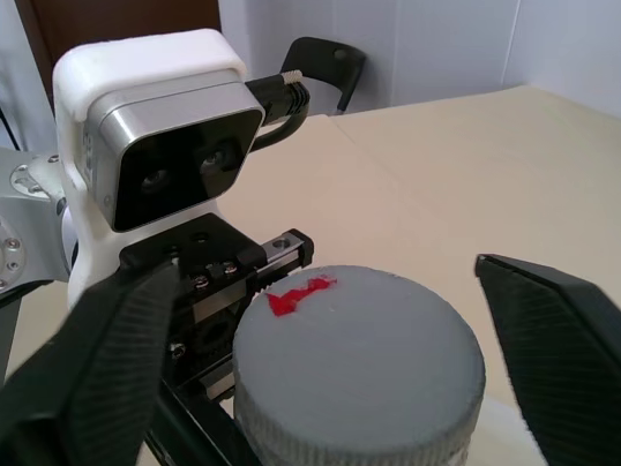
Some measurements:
Along the viewing axis, point (132, 153) lies beyond point (591, 342) by 31 mm.
Point (532, 353) appears at a camera distance of 80 mm.
Point (589, 294) lies at roughly 74 mm from the camera.
The distance of the lid @ (357, 359) from point (469, 354) is about 21 mm.
From where the picture was taken, point (537, 416) is about 79 mm away.
The z-distance from the camera to the lid @ (357, 359) is 81 mm.
The estimated distance from point (591, 342) to point (532, 353) is 15 mm.
